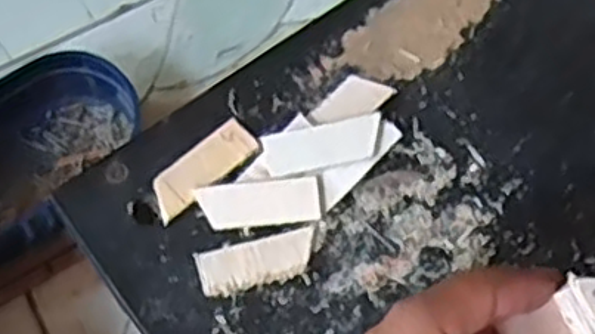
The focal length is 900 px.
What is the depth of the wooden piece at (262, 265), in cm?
37.2
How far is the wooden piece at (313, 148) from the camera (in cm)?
37.9
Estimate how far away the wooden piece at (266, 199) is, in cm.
37.4
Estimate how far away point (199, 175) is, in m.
0.38
